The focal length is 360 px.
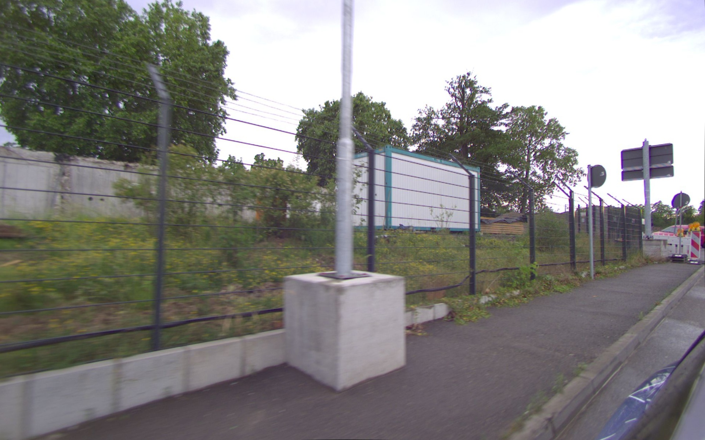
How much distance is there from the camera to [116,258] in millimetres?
4321

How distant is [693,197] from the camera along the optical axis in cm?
1540

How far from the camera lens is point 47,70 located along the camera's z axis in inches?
99.5

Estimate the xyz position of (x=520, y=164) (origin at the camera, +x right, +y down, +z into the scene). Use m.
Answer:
(23.66, -6.85, 49.95)

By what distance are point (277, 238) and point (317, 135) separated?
4.66 metres

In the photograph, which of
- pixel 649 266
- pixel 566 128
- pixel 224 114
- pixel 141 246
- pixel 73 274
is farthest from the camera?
pixel 566 128

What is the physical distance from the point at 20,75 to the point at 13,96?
5.9 inches

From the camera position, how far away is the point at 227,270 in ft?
16.7

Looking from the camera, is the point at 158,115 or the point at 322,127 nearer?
the point at 158,115

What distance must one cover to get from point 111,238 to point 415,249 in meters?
6.46

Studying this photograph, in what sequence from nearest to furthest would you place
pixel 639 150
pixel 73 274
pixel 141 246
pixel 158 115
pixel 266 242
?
1. pixel 158 115
2. pixel 73 274
3. pixel 141 246
4. pixel 266 242
5. pixel 639 150

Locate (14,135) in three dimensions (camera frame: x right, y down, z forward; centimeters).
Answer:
(-2997, -692, 3276)

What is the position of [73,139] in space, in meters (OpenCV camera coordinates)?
(-23.62, -6.36, 31.43)

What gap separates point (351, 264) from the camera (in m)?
7.65

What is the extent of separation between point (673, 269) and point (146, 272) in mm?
14298

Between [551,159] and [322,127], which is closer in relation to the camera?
[322,127]

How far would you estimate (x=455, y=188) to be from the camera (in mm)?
15065

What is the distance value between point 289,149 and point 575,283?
7.63m

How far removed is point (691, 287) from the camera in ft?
27.2

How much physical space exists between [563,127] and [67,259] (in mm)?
65998

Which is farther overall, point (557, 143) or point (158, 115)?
point (557, 143)

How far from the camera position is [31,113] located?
32717mm

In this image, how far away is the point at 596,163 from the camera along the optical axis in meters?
9.65
